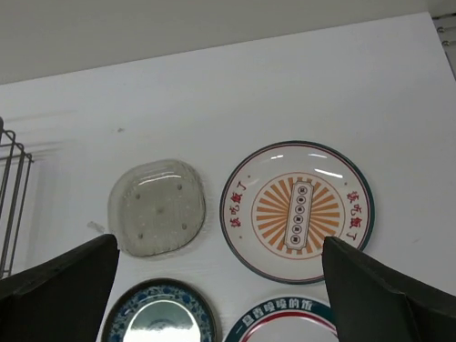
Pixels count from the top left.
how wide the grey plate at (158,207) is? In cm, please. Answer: approx. 15 cm
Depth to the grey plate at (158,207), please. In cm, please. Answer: approx. 52 cm
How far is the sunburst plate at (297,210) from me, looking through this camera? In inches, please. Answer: approx. 19 in
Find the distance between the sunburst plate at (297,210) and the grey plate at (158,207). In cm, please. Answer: approx. 20 cm
